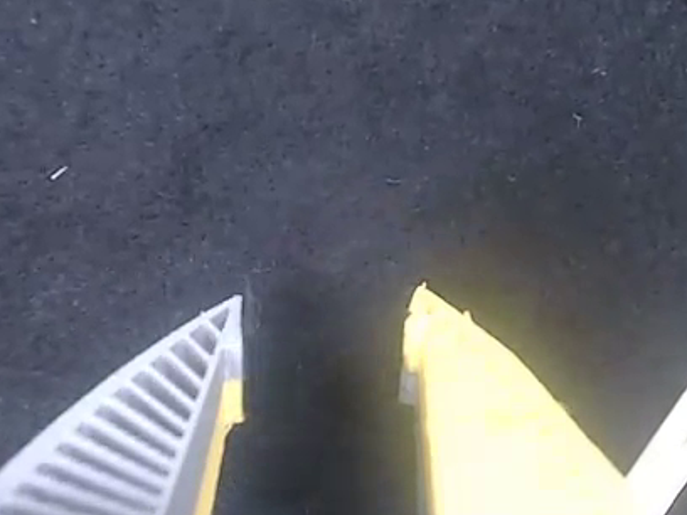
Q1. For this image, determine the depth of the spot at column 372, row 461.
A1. 153 mm

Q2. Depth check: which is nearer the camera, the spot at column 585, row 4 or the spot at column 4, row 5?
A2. The spot at column 4, row 5

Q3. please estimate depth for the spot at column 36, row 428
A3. 138 mm

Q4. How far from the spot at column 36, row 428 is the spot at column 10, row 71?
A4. 63 mm

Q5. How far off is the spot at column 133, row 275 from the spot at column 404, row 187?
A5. 52 mm

